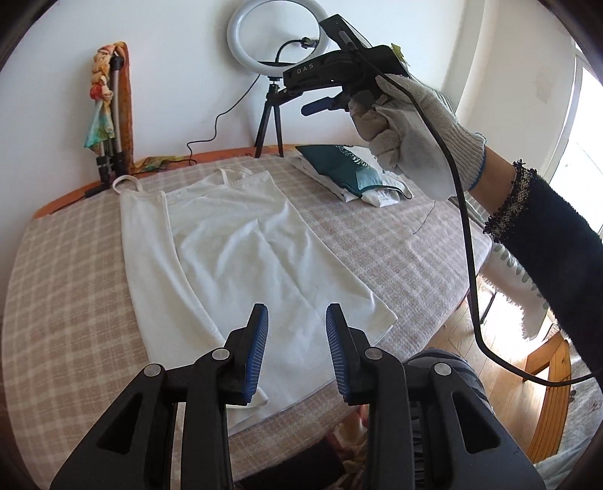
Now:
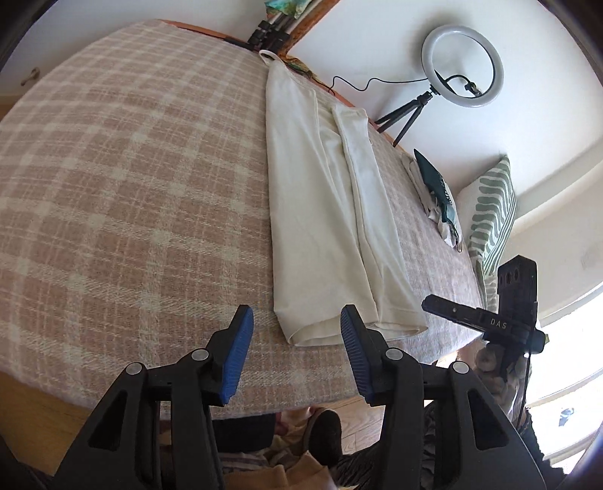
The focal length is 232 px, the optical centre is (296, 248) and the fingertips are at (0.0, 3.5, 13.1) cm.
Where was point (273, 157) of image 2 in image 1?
[136, 312]
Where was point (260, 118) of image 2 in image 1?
[124, 273]
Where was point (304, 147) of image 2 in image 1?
[157, 277]
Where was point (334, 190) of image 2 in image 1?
[194, 297]
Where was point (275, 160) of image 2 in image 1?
[138, 314]
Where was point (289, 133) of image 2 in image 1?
[142, 274]
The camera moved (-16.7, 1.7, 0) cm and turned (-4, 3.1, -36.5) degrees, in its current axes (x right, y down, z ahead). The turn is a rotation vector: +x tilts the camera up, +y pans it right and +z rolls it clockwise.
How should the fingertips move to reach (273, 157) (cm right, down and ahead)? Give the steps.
Match in image 1: (136, 312)
Lens distortion: too large to triangulate
Estimated depth ≈ 19.6 cm
Right of the camera ≈ -2.1 cm
Down from the camera ≈ -8.1 cm
Offset = (right, down, depth) - fingertips = (-2.1, -8.1, 19.6) - (0.0, 3.5, 13.1) = (-2.1, -11.6, 6.5) cm
Between the fingers? no
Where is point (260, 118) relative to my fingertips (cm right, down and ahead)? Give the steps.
Match in image 1: (124, 273)
Lens distortion: too large to triangulate
Estimated depth ≈ 22.5 cm
Right of the camera ≈ -4.0 cm
Down from the camera ≈ -14.4 cm
Offset = (right, down, depth) - fingertips = (-4.0, -14.4, 22.5) - (0.0, 3.5, 13.1) = (-4.0, -17.9, 9.4) cm
Between the fingers? no
